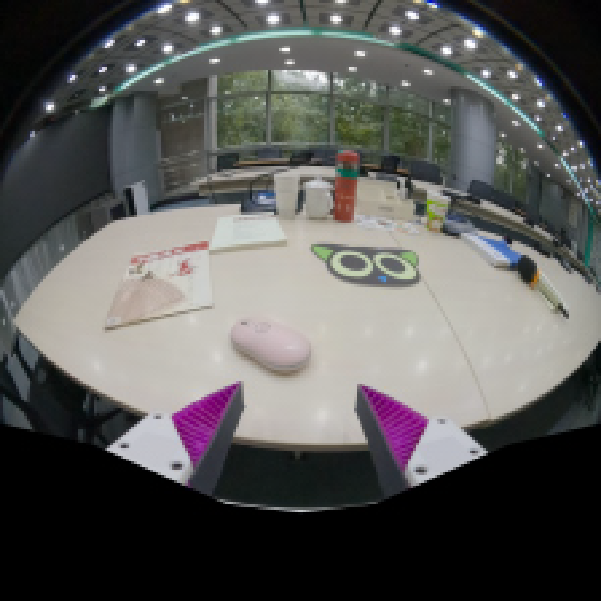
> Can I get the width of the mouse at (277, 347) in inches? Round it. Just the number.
2
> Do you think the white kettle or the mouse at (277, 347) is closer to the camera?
mouse
